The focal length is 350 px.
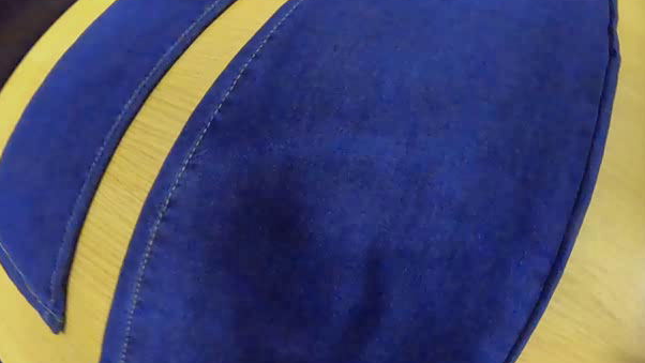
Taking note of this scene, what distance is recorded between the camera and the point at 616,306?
106 mm

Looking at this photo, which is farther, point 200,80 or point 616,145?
point 200,80

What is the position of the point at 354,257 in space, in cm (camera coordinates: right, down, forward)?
(1.2, 3.4, 13.4)

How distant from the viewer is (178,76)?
187 mm

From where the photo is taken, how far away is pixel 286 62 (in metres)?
0.168

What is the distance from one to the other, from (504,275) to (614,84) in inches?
5.69

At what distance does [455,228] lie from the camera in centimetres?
13.0

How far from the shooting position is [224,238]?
0.482 feet

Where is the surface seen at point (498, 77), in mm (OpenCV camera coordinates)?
(81, -63, 146)

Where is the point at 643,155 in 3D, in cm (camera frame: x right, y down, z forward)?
(16.5, -2.9, 12.4)

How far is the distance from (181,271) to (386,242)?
0.311 ft

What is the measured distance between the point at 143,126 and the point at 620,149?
259 mm

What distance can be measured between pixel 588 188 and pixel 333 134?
0.121 metres

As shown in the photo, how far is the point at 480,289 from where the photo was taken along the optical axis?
121mm

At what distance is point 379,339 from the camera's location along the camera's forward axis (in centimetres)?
12.2

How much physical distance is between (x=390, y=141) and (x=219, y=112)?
87 millimetres

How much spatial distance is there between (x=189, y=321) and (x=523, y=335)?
0.493ft

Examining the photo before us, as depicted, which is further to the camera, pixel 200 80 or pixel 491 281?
pixel 200 80

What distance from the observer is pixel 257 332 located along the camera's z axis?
0.131 metres

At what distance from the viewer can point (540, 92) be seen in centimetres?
14.1
